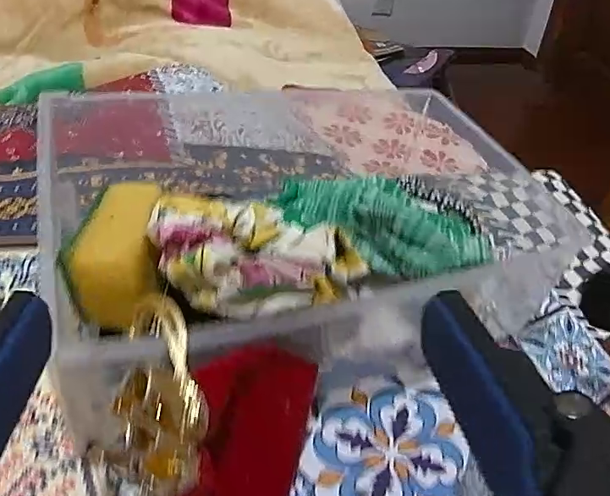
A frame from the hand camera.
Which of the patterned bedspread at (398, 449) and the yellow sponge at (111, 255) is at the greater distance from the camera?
the patterned bedspread

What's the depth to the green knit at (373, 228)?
0.233 meters

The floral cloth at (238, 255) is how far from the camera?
0.172 meters

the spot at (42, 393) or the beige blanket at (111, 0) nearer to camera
the spot at (42, 393)

